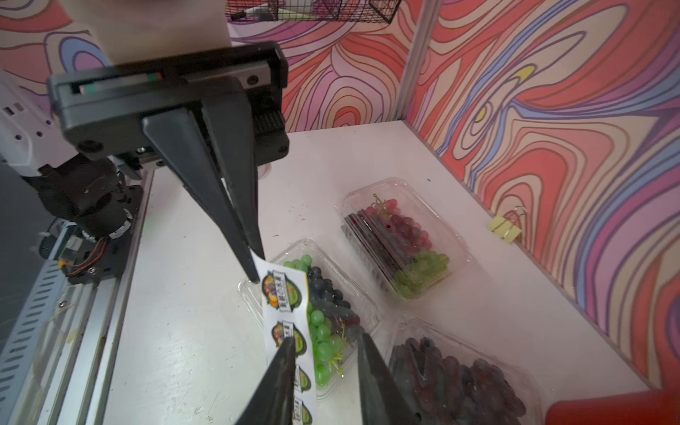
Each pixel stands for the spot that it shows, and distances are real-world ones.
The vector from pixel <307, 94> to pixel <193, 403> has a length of 68.8 cm.
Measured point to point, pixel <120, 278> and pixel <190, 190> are 40.2 cm apart.
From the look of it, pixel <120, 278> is 38.4 cm from the camera.
